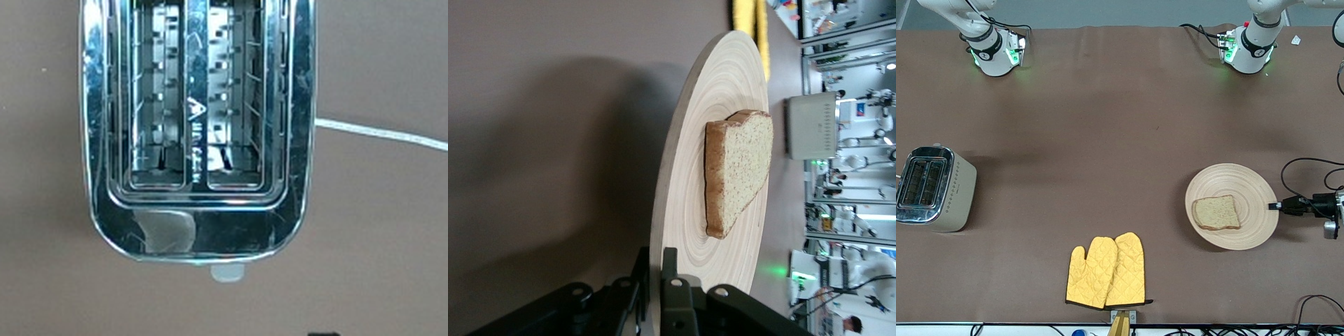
Q: How far does the camera sit from the toaster at pixel [201, 78]?
A. 14.7 cm B. 42.3 cm C. 25.0 cm D. 71.7 cm
A: B
Q: For the log: distance between the toaster at pixel [201, 78] and the point at [113, 209]?
A. 10.7 cm B. 2.6 cm C. 1.3 cm D. 5.3 cm
A: A
Q: How far does the camera sit from the point at [320, 274]?
A. 127.6 cm B. 64.5 cm C. 252.2 cm
A: B
Q: Depth comparison between the point at [346, 79] and the point at [113, 209]: which is farther?
A. the point at [113, 209] B. the point at [346, 79]
A: B
Q: Which is closest to the camera between the point at [138, 233] and the point at [407, 194]?
A. the point at [407, 194] B. the point at [138, 233]
A: B
Q: What distance separates the point at [398, 40] from the camera?
A. 124.7 cm B. 60.1 cm
A: B
Q: i need the depth for the point at [31, 273]
A. 33.1 cm B. 118.8 cm C. 62.7 cm D. 225.1 cm
A: C
Q: Give the 3D distance separating the point at [407, 194] and the point at [31, 273].
A. 19.3 cm B. 5.3 cm C. 36.8 cm D. 10.1 cm
A: C
